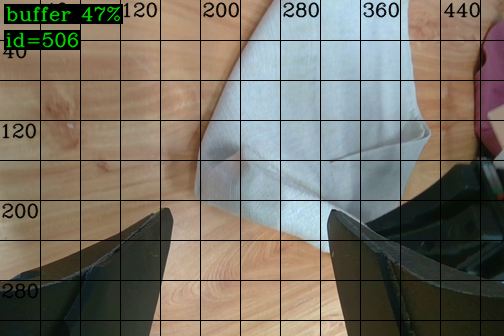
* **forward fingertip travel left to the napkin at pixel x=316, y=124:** 5.0 inches
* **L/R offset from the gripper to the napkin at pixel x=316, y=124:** 2.2 inches to the right
